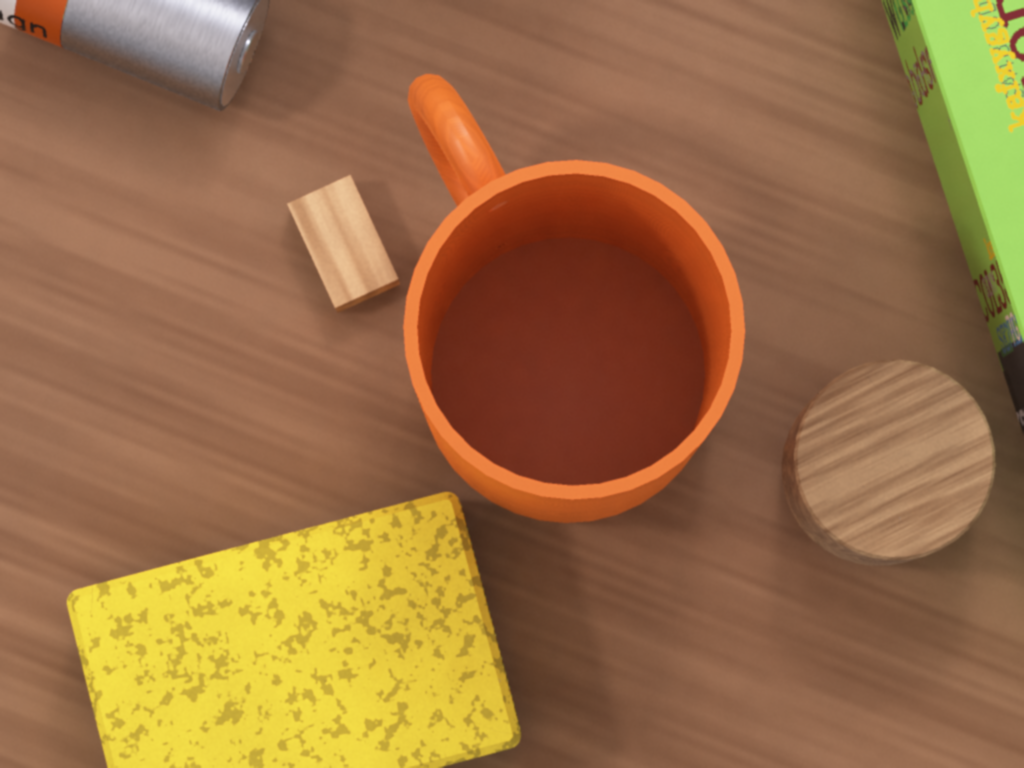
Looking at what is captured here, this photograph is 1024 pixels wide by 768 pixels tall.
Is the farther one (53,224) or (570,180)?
(53,224)

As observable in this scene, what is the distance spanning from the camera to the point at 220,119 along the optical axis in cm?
78.8

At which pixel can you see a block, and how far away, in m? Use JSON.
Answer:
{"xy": [343, 243], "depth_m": 0.774}

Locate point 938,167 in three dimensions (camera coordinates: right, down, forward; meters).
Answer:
(0.109, -0.055, 0.782)

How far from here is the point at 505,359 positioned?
0.778 m

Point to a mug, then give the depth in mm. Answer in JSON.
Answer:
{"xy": [565, 325], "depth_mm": 779}

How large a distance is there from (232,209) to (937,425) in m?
0.188

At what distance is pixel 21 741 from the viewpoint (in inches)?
30.44

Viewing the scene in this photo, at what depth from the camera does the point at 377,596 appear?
2.439 ft

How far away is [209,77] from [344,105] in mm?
43

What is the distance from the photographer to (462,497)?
77.9 centimetres

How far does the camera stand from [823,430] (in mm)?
742

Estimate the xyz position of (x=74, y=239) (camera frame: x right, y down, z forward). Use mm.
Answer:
(-112, -37, 785)

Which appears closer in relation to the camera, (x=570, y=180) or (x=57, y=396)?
(x=570, y=180)

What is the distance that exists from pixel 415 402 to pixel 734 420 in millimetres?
81

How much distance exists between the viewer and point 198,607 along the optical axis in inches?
29.26

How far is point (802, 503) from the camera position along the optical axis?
2.444 ft

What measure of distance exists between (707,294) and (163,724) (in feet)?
0.550
